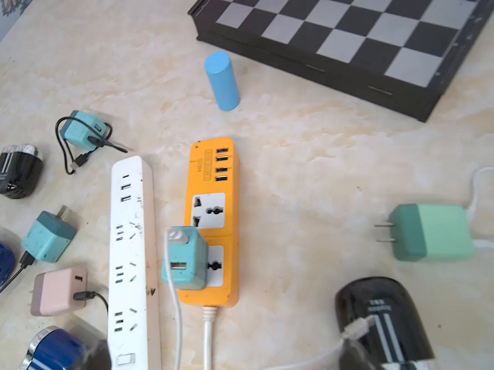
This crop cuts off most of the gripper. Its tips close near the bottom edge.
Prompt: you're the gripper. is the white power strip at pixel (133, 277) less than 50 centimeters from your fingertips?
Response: yes

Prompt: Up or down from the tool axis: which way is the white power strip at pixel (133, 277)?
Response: down

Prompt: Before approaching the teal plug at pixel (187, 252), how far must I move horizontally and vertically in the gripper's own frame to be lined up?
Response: left by 2.9 centimeters / down by 2.4 centimeters

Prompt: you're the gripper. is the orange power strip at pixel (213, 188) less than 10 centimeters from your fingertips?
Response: no

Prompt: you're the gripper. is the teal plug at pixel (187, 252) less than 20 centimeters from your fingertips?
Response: yes

